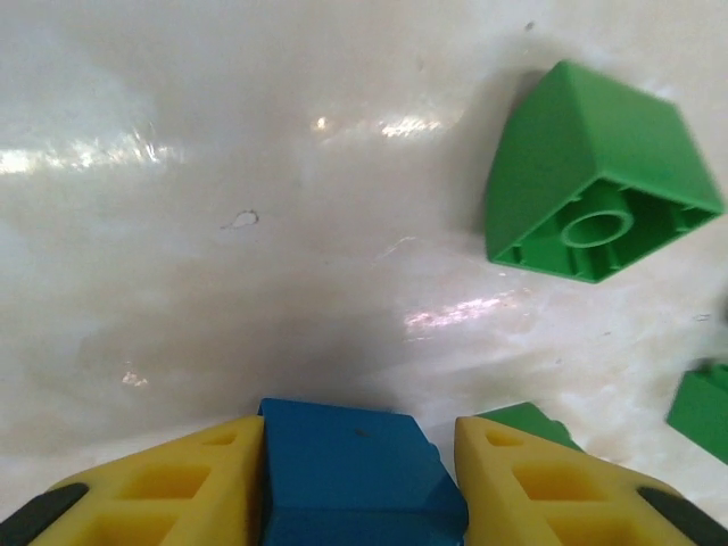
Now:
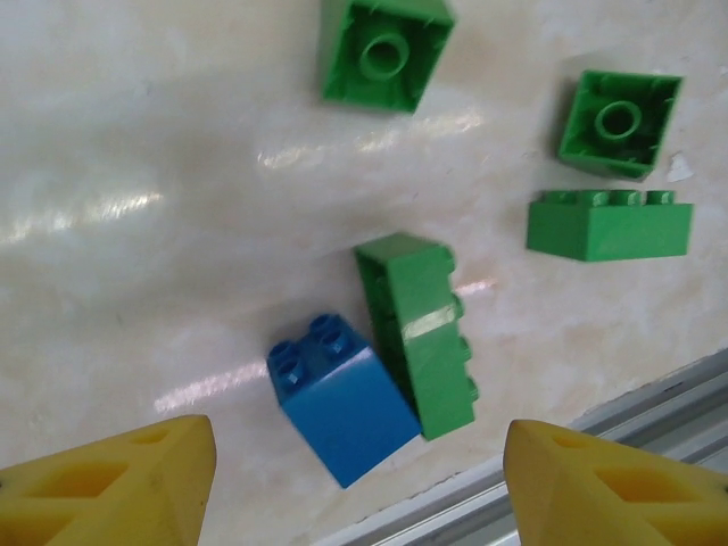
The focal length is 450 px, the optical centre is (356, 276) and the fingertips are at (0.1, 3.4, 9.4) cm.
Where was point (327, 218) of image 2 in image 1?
[450, 383]
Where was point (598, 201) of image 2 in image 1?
out of view
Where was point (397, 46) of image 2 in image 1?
[624, 220]
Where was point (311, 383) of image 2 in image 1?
out of view
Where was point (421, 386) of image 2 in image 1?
out of view
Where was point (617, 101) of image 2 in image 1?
out of view
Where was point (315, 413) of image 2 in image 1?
out of view
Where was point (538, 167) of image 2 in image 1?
[707, 332]
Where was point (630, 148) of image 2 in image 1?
out of view
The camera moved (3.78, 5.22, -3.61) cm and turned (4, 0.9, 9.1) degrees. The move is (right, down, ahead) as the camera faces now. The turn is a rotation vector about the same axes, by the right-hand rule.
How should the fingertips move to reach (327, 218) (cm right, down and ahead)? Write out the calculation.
Same point in image 1: (450, 383)
Lens distortion: small
Without the rotation = (450, 383) rotated by (-4, -0.9, -9.1) degrees = (463, 400)
Shift in y = 400 - 218 = 182 px
Pixels from centre = 400 - 276 = 124 px
Depth = (focal length * move down - pixels from centre * move ahead) / shift = (450 * 5.22 - 124 * (-3.61)) / 182 = (2349 - (-447.64)) / 182 = 2796.64 / 182 = 15.4 cm
Right of the camera = (x - centre x) * depth / focal length = (327 - 356) * 15.4 / 450 = -1.0 cm
Down from the camera = (y - centre y) * depth / focal length = (218 - 276) * 15.4 / 450 = -2.0 cm
From the fingertips = (right, down, depth) - fingertips = (-1.0, -2.0, 15.4) - (0.1, 3.4, 9.4) = (-1.1, -5.4, 6.0) cm
Would closing now pinch that exact spot? no
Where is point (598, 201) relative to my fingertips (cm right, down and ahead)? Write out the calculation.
Same point in image 1: out of view, so can't triangulate
Depth: about 15.2 cm
Right of the camera = (x - centre x) * depth / focal length = (598 - 356) * 15.2 / 450 = 8.2 cm
Down from the camera = (y - centre y) * depth / focal length = (201 - 276) * 15.2 / 450 = -2.5 cm
From the fingertips = (right, down, depth) - fingertips = (8.2, -2.5, 15.2) - (0.1, 3.4, 9.4) = (8.1, -5.9, 5.8) cm
Would closing now pinch that exact spot? no
